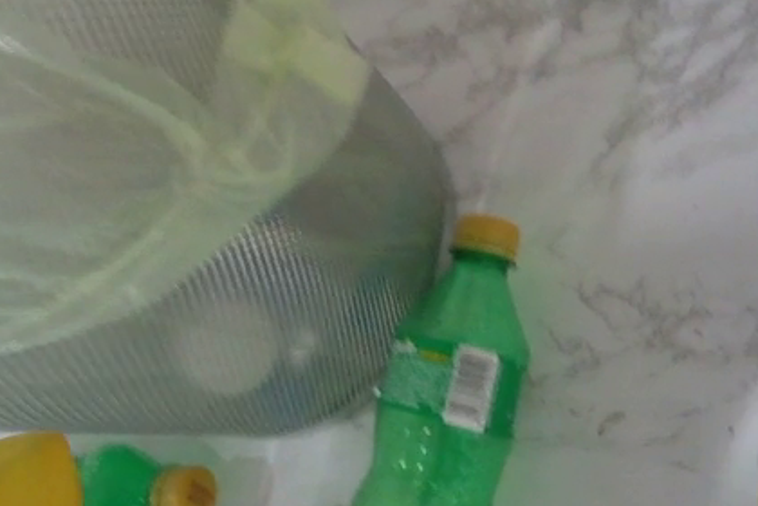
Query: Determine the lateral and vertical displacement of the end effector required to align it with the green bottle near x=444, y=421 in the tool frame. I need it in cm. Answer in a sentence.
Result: It's 0.9 cm right and 12.7 cm down in the gripper's frame.
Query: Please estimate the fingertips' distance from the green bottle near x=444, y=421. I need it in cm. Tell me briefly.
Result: Around 19.8 cm to the green bottle near x=444, y=421.
